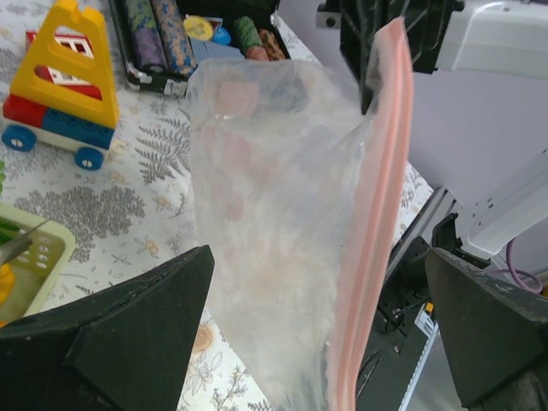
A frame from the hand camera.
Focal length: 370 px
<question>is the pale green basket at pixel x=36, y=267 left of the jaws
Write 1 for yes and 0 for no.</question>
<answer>1</answer>
